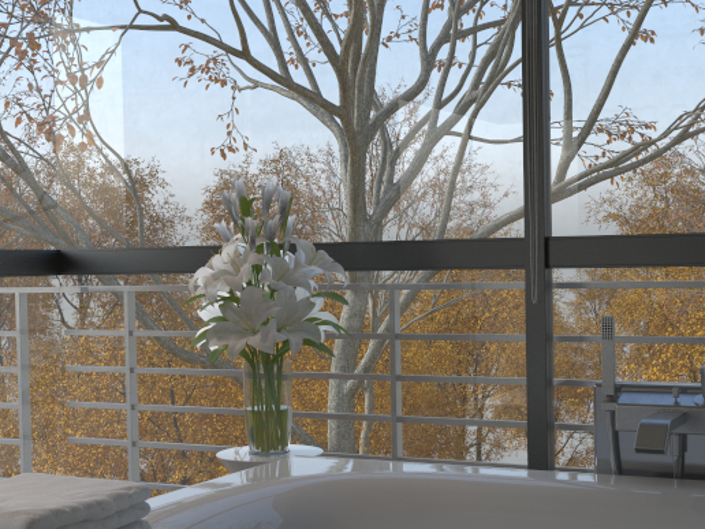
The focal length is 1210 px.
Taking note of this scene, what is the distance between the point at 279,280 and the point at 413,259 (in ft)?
1.88

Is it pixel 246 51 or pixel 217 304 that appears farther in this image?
pixel 246 51

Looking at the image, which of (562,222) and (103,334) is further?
(103,334)

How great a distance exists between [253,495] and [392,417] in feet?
16.0

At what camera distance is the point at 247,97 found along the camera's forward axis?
6.34 m

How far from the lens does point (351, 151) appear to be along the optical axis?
1604 cm

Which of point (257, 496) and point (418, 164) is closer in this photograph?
point (257, 496)

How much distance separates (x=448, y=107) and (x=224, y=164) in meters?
1.28

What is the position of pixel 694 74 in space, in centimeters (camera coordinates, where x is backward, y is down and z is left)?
(-510, -80, -145)

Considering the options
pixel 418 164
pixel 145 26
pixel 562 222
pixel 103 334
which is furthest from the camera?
pixel 418 164

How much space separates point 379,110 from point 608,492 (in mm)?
14914

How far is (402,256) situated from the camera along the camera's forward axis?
3.75m

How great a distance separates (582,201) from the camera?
5234 millimetres

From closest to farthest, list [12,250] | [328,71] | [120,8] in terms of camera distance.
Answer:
[12,250] → [328,71] → [120,8]

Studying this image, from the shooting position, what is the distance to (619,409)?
282 cm

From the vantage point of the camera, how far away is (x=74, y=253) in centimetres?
436

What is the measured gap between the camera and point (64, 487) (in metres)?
2.16

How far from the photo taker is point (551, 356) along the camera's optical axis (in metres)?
6.72

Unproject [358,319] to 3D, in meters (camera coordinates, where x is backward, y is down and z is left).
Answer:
(-16.97, 0.77, -0.09)

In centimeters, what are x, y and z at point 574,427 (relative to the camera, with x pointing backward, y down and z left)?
(-673, 91, -125)

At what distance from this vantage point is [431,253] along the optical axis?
146 inches

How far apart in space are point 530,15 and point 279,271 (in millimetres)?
1045

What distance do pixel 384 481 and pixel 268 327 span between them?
592mm
